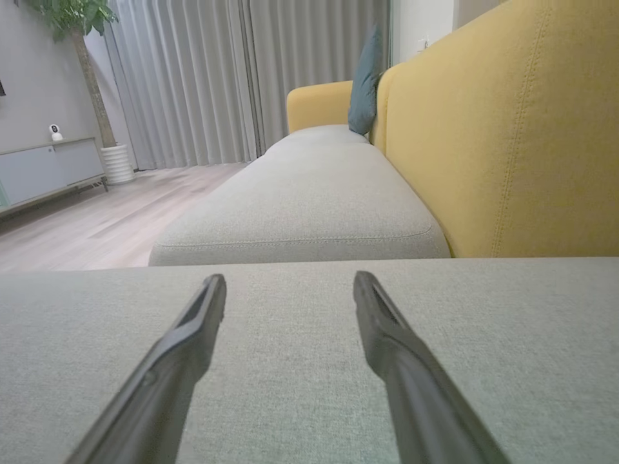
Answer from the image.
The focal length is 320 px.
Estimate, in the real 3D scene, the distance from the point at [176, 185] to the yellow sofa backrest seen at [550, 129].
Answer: 281.3 centimetres
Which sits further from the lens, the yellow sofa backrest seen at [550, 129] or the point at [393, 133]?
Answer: The point at [393, 133]
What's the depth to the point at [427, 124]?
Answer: 75.0 centimetres
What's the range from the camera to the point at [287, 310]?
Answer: 26.8 centimetres
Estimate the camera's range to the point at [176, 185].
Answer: 278.6 centimetres
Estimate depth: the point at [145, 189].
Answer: 274.8 centimetres
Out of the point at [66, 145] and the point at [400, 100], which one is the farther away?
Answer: The point at [66, 145]
